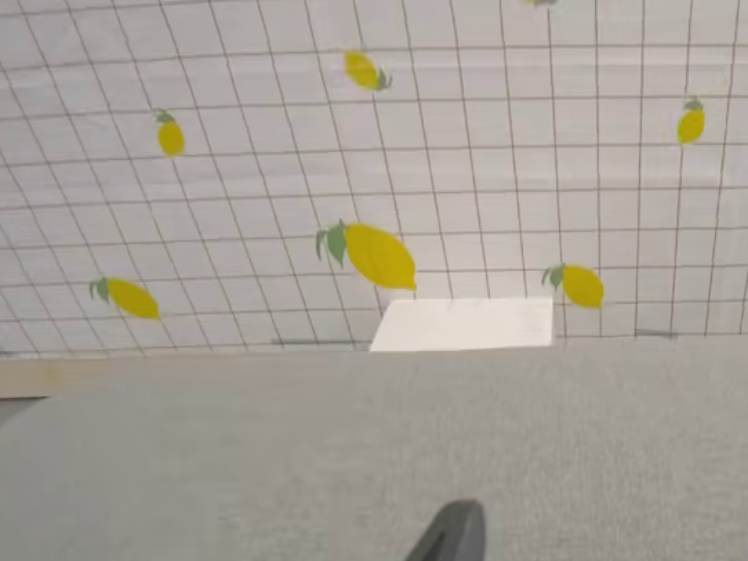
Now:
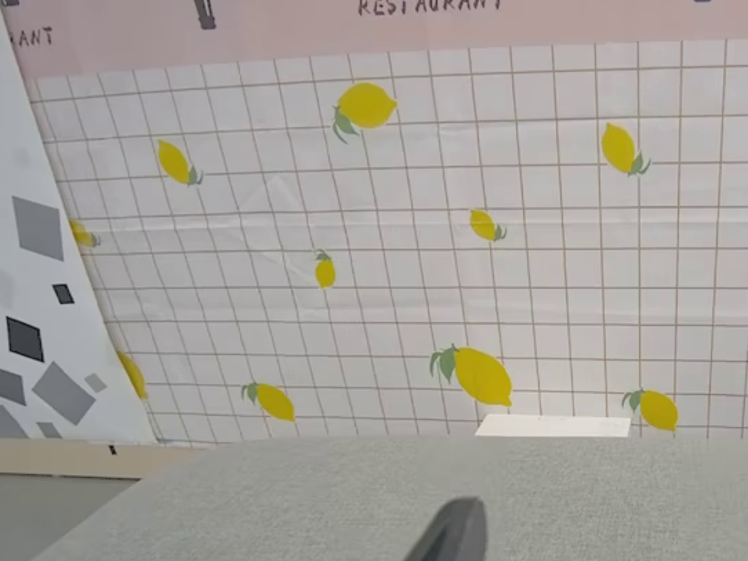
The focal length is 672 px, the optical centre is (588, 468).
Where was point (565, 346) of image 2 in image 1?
[473, 217]
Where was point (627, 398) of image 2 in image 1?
[547, 275]
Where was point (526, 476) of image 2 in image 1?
[477, 411]
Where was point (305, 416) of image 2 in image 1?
[174, 314]
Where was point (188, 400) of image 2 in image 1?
[25, 304]
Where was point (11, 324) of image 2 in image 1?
out of view
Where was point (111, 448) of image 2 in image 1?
out of view
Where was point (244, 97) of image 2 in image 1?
out of view
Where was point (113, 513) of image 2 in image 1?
out of view
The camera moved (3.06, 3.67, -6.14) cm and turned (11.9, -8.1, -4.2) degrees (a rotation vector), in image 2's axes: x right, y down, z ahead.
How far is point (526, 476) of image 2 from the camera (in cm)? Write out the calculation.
In image 1: (477, 411)
Lens distortion: small
Without the rotation = (477, 411) rotated by (-11.9, 8.1, 4.2) degrees = (572, 547)
Shift in y = 547 − 476 = 71 px
Pixels from centre = 547 − 468 = 79 px
Depth = (focal length × move down − pixels from centre × move ahead) ÷ shift = (672 × 3.67 − 79 × (-6.14)) ÷ 71 = (2466.24 − (-485.06)) ÷ 71 = 2951.3 ÷ 71 = 41.6 cm
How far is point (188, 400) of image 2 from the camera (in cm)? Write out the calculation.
In image 1: (25, 304)
Lens distortion: too large to triangulate
Depth by eye ≈ 108.9 cm
